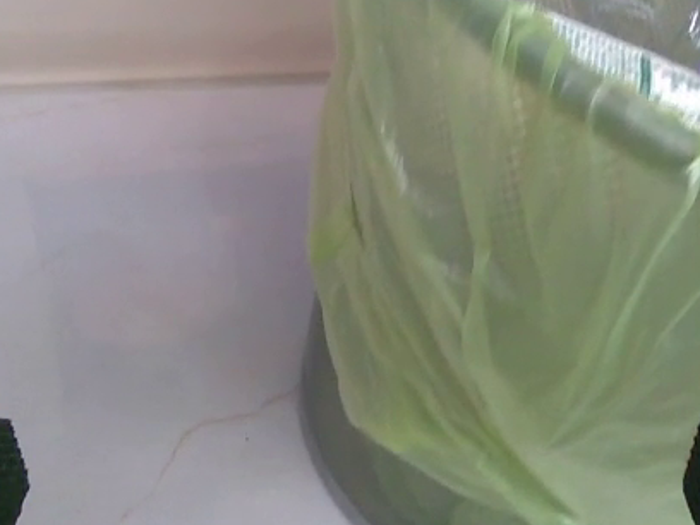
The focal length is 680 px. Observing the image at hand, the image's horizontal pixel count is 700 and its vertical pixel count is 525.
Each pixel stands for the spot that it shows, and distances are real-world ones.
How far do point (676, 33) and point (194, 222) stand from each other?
0.304m

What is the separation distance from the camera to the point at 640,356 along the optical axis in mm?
146

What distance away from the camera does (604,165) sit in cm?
13.2

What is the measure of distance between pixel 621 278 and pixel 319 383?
241 millimetres

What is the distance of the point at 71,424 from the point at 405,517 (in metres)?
0.172

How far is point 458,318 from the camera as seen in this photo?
0.187 metres

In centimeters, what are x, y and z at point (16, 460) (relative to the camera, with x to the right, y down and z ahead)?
(-4.7, 2.8, 9.7)

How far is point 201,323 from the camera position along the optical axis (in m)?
0.402

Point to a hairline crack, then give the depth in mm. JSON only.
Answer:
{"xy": [186, 433], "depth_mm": 358}

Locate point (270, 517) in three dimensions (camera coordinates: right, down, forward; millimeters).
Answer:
(-39, 124, 341)

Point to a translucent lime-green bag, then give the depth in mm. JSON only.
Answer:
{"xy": [510, 309], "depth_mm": 170}

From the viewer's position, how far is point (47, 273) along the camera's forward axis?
399mm

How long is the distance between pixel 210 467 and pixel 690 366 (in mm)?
265

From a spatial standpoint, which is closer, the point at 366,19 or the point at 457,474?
the point at 366,19

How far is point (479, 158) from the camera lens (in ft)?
0.516

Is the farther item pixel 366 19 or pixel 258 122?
pixel 258 122

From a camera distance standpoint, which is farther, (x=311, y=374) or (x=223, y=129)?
(x=223, y=129)

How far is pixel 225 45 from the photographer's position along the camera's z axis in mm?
556

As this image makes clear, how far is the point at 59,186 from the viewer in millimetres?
443
